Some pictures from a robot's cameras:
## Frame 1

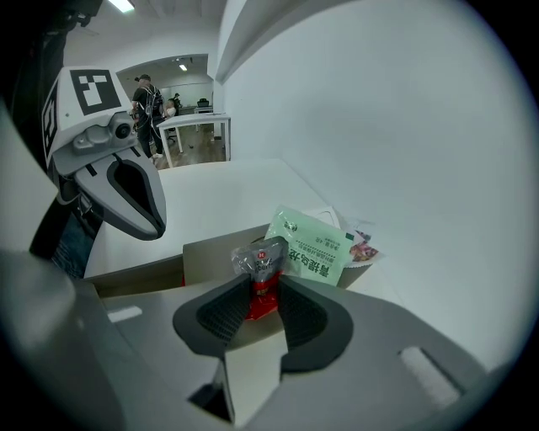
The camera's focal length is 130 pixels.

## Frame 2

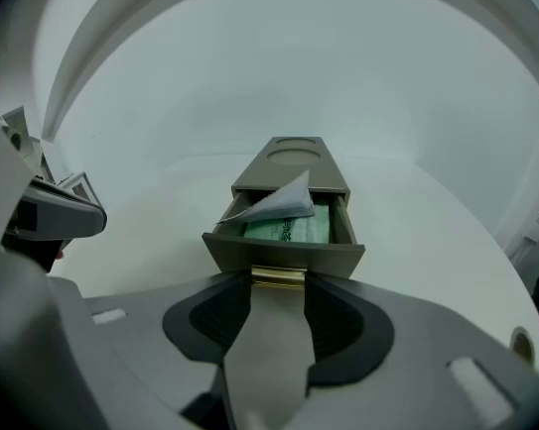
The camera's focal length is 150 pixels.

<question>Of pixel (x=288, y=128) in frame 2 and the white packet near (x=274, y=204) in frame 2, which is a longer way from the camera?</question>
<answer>pixel (x=288, y=128) in frame 2</answer>
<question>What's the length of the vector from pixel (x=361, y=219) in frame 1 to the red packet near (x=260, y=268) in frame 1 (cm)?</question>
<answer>approximately 26.0cm</answer>
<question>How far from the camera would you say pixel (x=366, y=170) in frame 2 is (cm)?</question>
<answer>approximately 31.0cm</answer>
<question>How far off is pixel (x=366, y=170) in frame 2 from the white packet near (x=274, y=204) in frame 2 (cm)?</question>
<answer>approximately 31.7cm</answer>
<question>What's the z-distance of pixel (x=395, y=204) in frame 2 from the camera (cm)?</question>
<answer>approximately 20.5cm</answer>
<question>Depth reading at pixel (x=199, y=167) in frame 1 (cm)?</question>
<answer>approximately 39.2cm</answer>
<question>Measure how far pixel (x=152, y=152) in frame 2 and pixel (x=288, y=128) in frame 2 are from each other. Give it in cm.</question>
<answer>approximately 60.2cm</answer>
